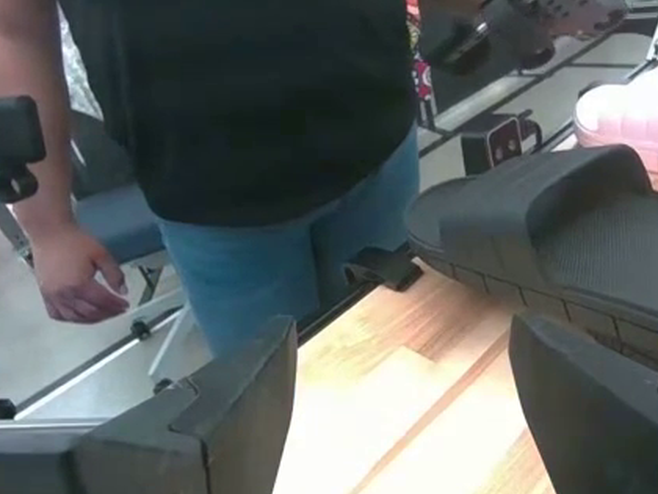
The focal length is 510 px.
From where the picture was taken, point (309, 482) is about 24.7 cm away.
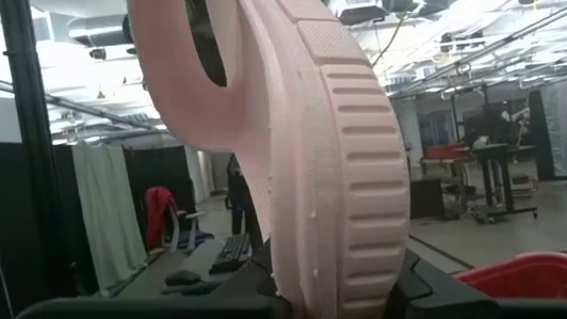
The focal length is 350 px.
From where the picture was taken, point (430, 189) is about 442.0 cm away.
